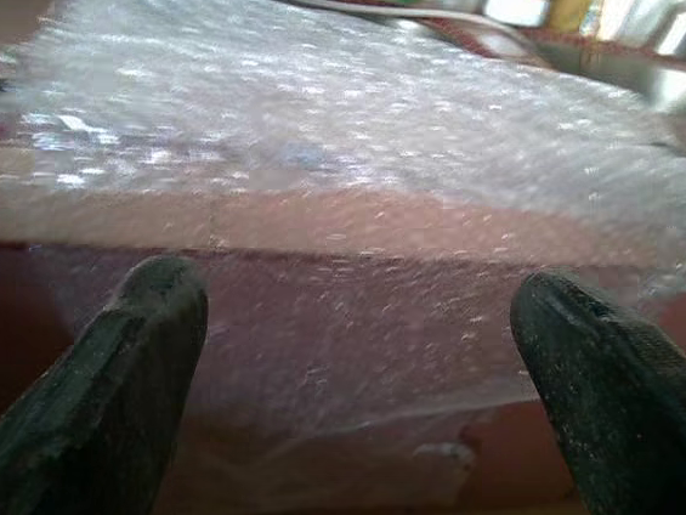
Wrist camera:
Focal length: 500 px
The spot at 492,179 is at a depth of 12.1 in.
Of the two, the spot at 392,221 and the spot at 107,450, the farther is the spot at 392,221.
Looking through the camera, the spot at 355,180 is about 10.8 in away.
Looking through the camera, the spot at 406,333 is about 15.3 in away.
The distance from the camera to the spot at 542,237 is 12.8 in.
